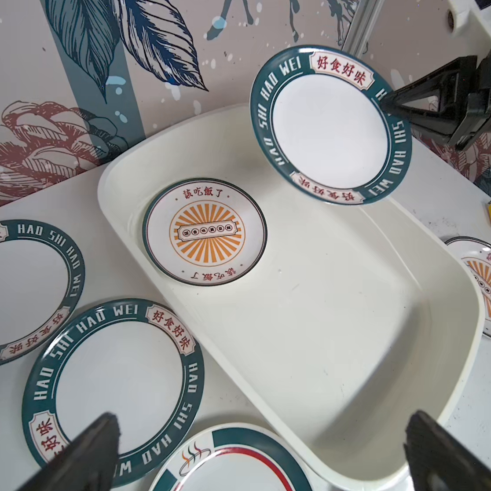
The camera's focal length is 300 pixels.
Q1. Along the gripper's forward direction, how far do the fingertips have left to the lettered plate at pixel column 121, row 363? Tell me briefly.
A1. About 0.191 meters along the axis.

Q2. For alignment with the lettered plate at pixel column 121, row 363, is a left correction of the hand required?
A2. yes

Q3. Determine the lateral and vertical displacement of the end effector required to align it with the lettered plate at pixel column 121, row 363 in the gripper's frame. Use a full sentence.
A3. Move the gripper 0.162 meters to the left and 0.171 meters down.

